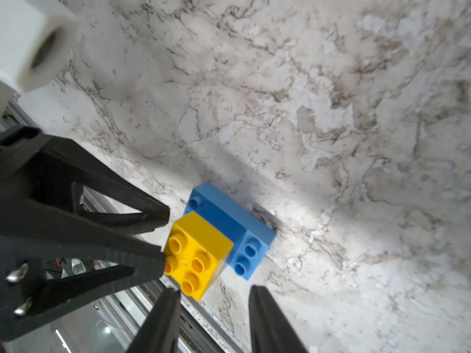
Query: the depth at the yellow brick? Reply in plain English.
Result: Estimated at 12.0 centimetres.
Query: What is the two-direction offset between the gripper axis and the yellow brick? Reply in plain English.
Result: The offset is 0.7 centimetres left and 0.1 centimetres up.
